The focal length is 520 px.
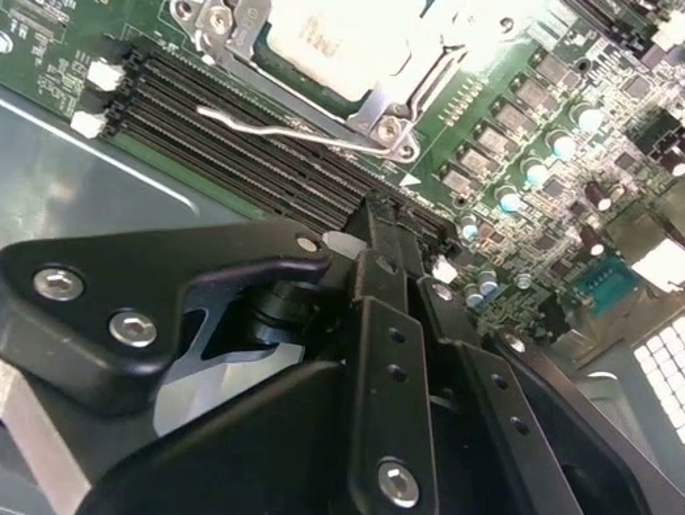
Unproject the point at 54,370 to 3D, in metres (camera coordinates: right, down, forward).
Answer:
(-0.037, 0.014, 0.066)

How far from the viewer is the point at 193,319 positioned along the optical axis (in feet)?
0.306

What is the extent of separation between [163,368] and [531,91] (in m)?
0.159

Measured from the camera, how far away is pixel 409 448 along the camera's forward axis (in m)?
0.068

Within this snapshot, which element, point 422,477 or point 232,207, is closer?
point 422,477

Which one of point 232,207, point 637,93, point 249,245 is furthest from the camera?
point 232,207

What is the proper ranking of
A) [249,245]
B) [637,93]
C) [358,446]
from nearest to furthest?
[358,446], [249,245], [637,93]

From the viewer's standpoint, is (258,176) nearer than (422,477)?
No

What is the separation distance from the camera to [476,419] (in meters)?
0.084

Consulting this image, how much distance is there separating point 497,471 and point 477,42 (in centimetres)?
14.6

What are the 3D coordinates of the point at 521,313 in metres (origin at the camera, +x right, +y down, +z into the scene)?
(0.086, 0.027, 0.249)

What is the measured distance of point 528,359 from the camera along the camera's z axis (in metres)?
0.112

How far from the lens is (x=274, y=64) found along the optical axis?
18.1cm

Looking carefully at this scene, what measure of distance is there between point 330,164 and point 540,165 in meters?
0.080

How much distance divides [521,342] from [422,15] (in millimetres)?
111

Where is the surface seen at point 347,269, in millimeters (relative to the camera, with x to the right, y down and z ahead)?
(1, 3, 120)

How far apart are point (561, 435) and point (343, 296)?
0.051 meters

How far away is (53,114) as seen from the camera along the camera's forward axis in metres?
0.200

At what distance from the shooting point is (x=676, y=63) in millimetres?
178

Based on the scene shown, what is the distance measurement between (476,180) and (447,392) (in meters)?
0.129

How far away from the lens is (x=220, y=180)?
0.212 meters

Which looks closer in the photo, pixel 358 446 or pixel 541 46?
pixel 358 446

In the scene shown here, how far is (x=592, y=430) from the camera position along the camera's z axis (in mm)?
96
